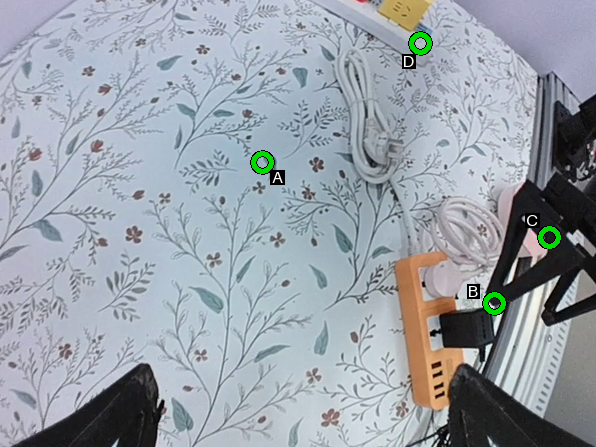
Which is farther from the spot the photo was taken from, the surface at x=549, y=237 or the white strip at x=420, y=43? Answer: the white strip at x=420, y=43
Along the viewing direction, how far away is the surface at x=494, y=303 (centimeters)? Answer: 21.2 centimetres
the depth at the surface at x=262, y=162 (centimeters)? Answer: 34.3 centimetres
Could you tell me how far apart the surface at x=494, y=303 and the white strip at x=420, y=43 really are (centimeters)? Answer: 38.6 centimetres
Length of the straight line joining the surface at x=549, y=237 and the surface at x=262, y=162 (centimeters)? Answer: 26.7 centimetres
